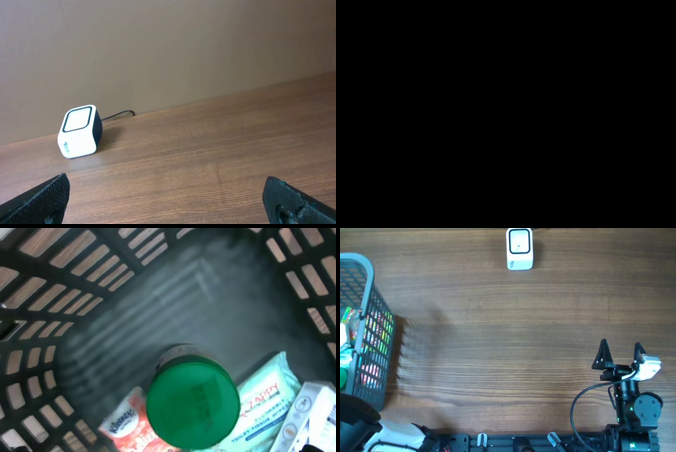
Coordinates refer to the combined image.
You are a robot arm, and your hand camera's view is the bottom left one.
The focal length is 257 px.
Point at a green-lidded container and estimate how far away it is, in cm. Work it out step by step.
Position in the image: (194, 405)
Edge pixels: (161, 437), (219, 364)
Apparent span = √((219 - 161)² + (437 - 364)²) = 93 px
Actual span ≈ 6.4 cm
Distance = focal length · actual span / apparent span = 257 · 6.4 / 93 = 17.7 cm
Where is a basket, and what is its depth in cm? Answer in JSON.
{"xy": [32, 346], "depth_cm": 21.2}
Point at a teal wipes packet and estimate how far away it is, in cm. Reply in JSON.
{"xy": [265, 405], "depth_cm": 23.8}
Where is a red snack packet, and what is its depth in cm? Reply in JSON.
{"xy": [130, 436], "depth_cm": 24.2}
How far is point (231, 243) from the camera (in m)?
0.227
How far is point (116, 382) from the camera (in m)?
0.265
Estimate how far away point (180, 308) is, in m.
0.245
